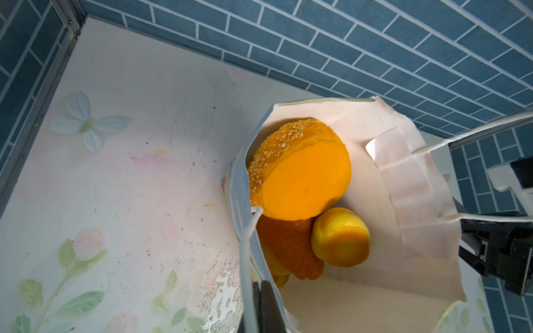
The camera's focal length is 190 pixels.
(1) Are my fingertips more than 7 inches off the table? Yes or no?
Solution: Yes
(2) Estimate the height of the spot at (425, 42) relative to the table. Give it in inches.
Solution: 7.7
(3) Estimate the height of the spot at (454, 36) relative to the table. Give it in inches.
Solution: 8.8
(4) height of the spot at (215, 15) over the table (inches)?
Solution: 3.1
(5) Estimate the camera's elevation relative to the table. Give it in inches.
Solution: 15.0
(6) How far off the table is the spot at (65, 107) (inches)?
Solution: 0.0
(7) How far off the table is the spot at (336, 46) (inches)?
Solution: 4.7
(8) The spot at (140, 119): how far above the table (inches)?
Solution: 0.0
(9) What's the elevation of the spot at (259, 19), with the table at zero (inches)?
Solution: 4.1
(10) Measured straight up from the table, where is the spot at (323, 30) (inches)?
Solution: 5.4
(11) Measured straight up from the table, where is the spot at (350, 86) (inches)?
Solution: 1.8
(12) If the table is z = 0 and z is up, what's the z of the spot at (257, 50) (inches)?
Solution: 1.6
